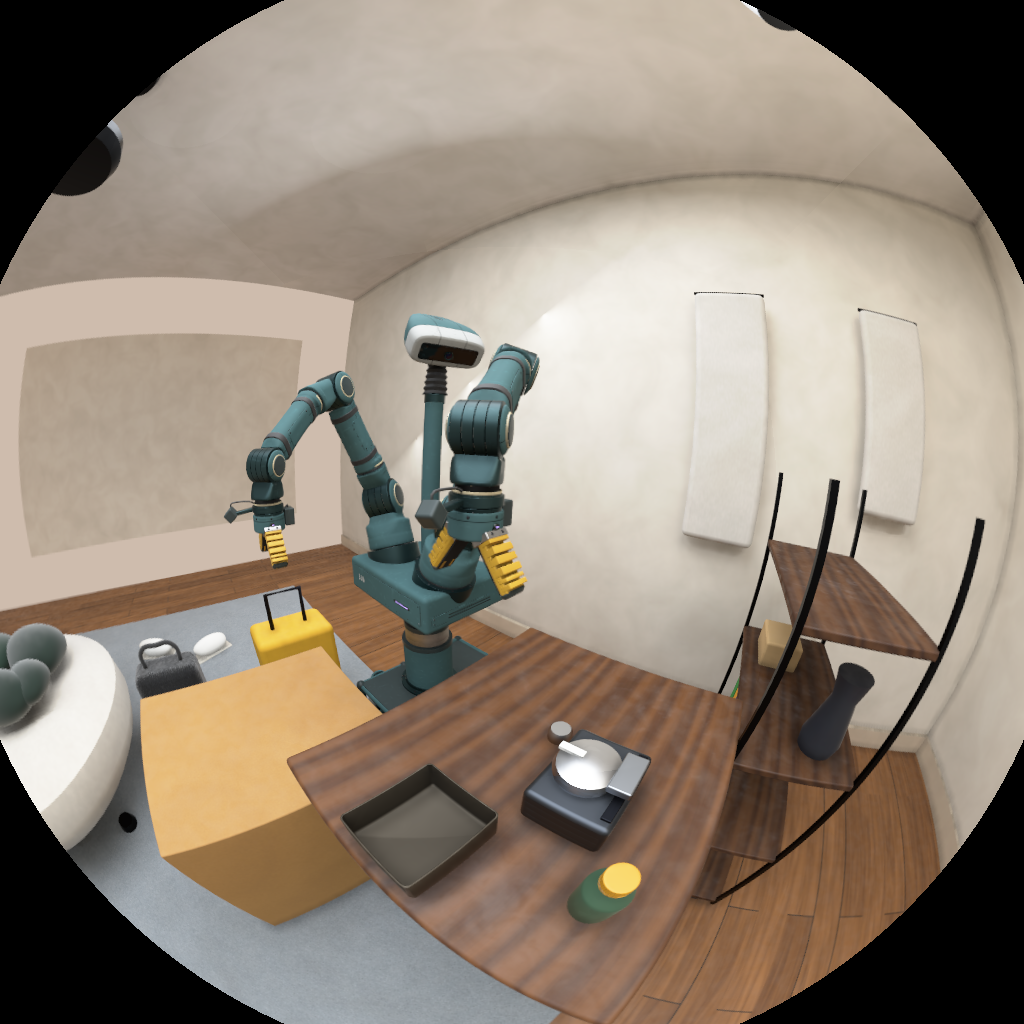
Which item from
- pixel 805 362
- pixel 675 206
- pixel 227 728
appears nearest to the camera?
pixel 227 728

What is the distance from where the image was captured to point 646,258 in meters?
1.343

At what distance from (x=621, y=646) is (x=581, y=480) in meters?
0.967

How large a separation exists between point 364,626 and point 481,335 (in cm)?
218.1

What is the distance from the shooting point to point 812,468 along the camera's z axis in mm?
1055

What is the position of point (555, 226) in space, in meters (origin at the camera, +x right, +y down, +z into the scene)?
(0.279, -1.830, 1.611)

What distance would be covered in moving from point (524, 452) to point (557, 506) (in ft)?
1.263

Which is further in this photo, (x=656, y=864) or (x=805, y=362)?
(x=805, y=362)

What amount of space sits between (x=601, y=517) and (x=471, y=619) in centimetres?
128.0

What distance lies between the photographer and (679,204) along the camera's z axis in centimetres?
113.4

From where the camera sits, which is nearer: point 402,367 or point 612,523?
point 612,523

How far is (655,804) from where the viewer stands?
0.344 m

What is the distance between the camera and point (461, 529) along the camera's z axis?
391mm

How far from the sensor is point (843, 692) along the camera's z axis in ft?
1.190

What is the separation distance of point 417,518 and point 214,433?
18.600 feet

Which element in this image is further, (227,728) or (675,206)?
(675,206)

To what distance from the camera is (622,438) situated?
161.9cm

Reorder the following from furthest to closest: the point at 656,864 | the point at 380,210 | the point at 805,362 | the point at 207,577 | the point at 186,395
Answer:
the point at 186,395 > the point at 207,577 > the point at 380,210 > the point at 805,362 > the point at 656,864

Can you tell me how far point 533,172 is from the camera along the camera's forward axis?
127.1 centimetres

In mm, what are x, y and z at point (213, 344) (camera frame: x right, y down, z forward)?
(-4539, -2547, 3246)

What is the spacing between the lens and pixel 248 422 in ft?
13.374

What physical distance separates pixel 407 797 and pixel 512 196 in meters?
2.749

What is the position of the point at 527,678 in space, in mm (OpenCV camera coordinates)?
(34, 364, 677)
